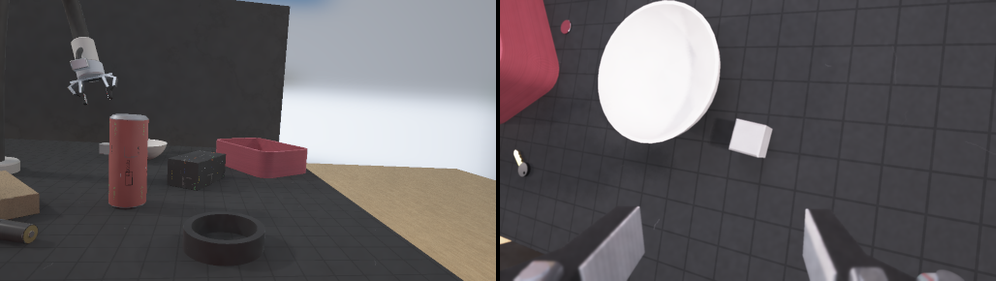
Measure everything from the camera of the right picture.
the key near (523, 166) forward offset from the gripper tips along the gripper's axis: 217 mm
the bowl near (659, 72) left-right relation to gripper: left
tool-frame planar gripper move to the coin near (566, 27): left: 235 mm; up: 123 mm
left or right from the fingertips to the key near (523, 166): left
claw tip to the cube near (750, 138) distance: 115 mm
